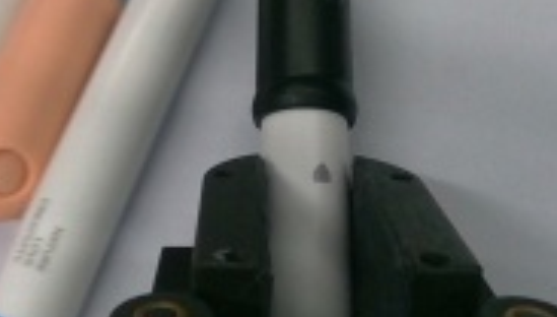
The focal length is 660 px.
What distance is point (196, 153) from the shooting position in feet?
0.42

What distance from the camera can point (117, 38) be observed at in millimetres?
124

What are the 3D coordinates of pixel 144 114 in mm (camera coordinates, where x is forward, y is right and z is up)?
(121, -25, 8)

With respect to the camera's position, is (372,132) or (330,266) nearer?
(330,266)

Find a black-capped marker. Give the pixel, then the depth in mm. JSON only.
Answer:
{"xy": [302, 86], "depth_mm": 95}

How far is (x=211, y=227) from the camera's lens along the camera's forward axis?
0.08 meters

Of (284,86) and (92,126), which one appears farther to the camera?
(92,126)

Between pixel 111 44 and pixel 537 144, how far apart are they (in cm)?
8.2

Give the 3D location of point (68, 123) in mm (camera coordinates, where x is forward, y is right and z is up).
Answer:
(121, -39, 7)

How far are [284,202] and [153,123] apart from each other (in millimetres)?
41

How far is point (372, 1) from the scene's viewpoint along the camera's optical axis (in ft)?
0.44

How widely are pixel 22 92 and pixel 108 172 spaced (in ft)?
0.07

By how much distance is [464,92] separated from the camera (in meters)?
0.13

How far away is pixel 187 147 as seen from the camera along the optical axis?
129 mm

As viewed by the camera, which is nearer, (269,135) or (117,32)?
(269,135)

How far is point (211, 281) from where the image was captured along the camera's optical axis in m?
0.07

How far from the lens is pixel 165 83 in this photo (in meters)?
0.12
